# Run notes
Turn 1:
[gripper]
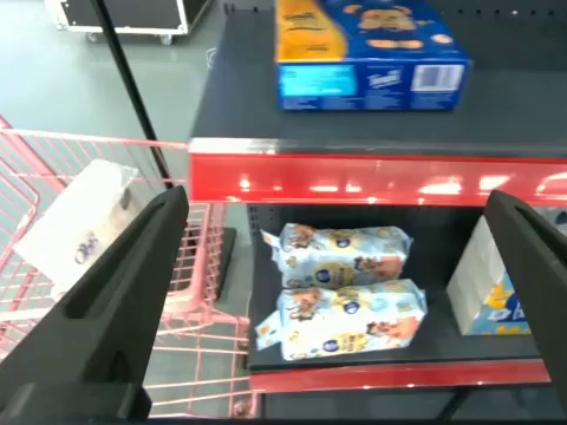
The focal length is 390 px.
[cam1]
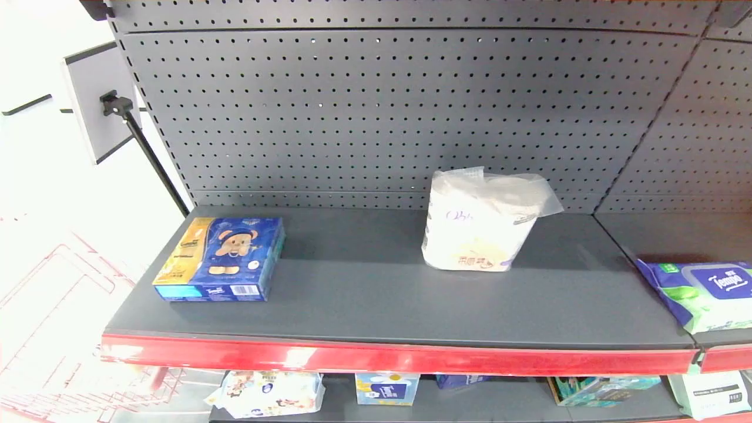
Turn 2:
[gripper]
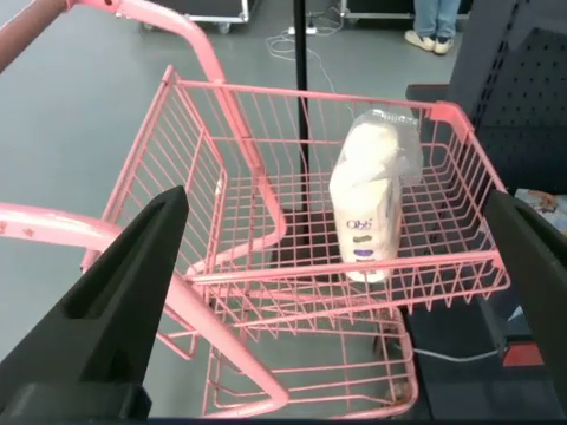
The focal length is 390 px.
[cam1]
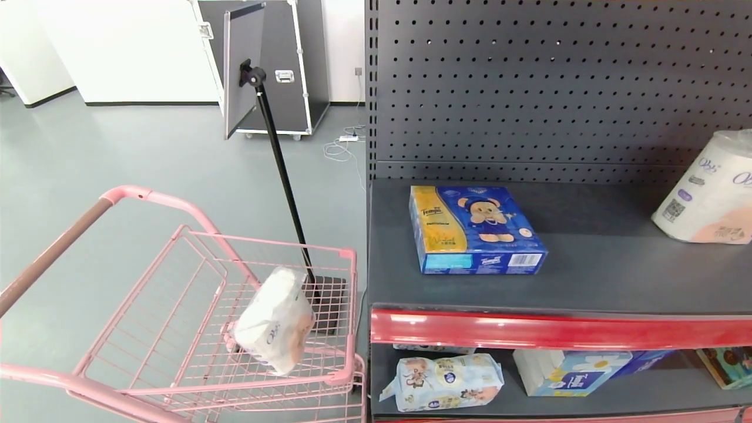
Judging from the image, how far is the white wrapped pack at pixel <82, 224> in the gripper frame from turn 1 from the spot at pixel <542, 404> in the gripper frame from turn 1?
The direct distance between the white wrapped pack at pixel <82, 224> in the gripper frame from turn 1 and the spot at pixel <542, 404> in the gripper frame from turn 1 works out to 107.4 cm.
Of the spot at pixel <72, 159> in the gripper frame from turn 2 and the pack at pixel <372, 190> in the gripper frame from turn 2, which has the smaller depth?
Of the spot at pixel <72, 159> in the gripper frame from turn 2 and the pack at pixel <372, 190> in the gripper frame from turn 2, the one in front from the camera's view is the pack at pixel <372, 190> in the gripper frame from turn 2.
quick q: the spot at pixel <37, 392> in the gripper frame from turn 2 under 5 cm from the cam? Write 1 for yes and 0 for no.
0
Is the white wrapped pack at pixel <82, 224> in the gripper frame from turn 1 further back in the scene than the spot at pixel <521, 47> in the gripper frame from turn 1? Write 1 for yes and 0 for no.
1
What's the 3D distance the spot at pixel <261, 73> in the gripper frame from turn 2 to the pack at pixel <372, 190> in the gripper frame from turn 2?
Straight-line distance, the spot at pixel <261, 73> in the gripper frame from turn 2 to the pack at pixel <372, 190> in the gripper frame from turn 2: 182.3 cm.
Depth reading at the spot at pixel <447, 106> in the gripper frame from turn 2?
The z-distance from the camera to the spot at pixel <447, 106> in the gripper frame from turn 2 is 59.5 cm.
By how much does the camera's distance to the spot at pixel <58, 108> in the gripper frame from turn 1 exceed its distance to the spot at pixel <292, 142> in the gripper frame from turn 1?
The depth gap between the spot at pixel <292, 142> in the gripper frame from turn 1 and the farther spot at pixel <58, 108> in the gripper frame from turn 1 is 177.8 cm.
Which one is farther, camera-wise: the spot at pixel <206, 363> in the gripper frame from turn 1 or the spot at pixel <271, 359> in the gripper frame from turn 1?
Of the spot at pixel <206, 363> in the gripper frame from turn 1 and the spot at pixel <271, 359> in the gripper frame from turn 1, the one with the larger depth is the spot at pixel <206, 363> in the gripper frame from turn 1.
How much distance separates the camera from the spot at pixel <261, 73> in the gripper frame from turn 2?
The estimated depth of the spot at pixel <261, 73> in the gripper frame from turn 2 from the camera is 209.2 cm.
